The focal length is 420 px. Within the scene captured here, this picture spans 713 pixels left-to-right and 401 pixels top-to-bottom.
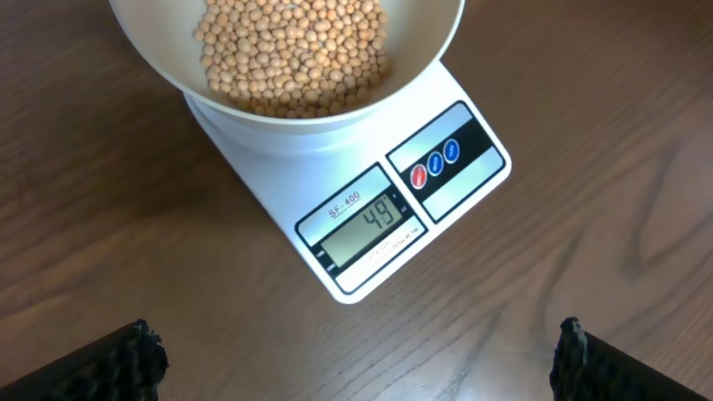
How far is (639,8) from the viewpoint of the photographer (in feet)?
1.105

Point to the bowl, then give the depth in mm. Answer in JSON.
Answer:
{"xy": [429, 40], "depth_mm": 214}

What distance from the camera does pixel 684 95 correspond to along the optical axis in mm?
326

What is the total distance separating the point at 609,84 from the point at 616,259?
0.136m

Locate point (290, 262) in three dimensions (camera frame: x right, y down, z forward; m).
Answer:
(-0.042, 0.040, 0.266)

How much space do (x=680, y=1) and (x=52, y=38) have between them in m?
0.481

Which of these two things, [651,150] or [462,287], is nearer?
[462,287]

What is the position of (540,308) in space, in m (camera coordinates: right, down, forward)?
(0.126, 0.074, 0.280)

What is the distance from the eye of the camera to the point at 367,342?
0.263m

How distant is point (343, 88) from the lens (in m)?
0.245

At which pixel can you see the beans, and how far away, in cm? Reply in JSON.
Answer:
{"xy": [291, 40], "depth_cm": 24.6}

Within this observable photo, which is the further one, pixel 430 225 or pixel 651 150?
pixel 651 150

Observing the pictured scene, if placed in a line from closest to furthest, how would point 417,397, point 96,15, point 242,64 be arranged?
1. point 242,64
2. point 417,397
3. point 96,15

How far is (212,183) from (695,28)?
40.5cm

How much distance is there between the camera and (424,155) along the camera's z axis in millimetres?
270

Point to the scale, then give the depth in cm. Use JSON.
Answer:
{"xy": [389, 219], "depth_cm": 26.2}

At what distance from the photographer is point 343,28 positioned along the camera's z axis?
25.2 cm

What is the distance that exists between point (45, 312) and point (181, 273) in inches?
3.13

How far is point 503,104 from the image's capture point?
1.002ft

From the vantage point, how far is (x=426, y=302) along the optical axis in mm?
272
